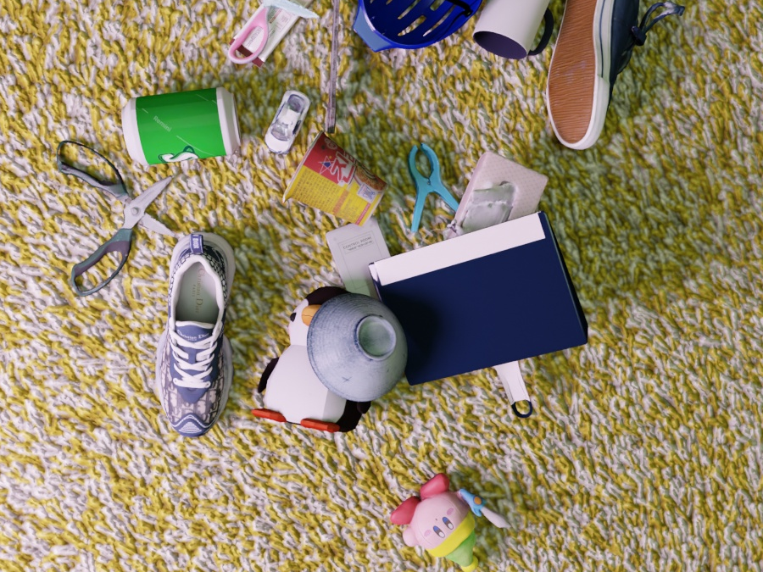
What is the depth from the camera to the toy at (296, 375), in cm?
102.1
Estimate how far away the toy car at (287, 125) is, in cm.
104.8
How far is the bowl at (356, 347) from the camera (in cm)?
94.2
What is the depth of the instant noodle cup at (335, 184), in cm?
101.9
